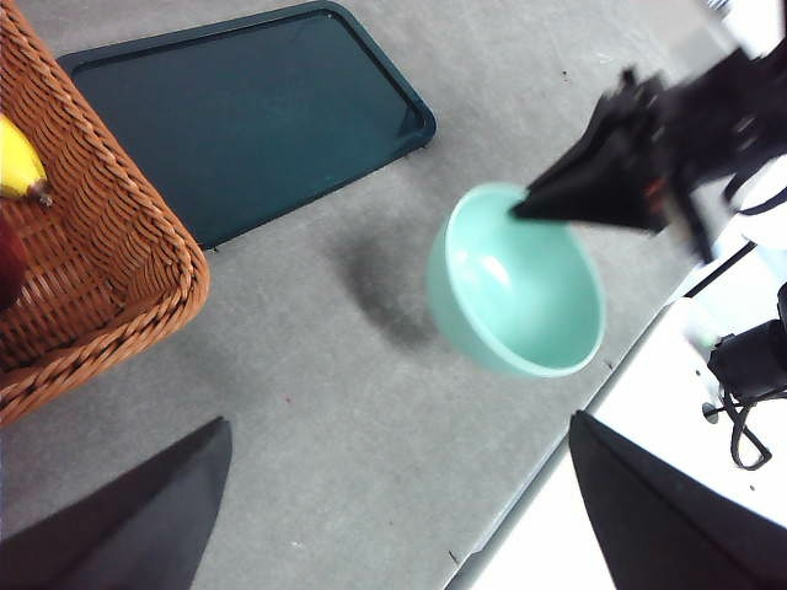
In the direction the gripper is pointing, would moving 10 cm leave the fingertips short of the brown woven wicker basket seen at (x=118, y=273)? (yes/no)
Yes.
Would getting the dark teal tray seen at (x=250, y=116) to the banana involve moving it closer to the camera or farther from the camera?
closer
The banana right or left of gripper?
left
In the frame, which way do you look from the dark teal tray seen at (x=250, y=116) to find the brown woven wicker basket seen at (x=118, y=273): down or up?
down
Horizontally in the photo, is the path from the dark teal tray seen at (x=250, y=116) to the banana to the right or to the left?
left
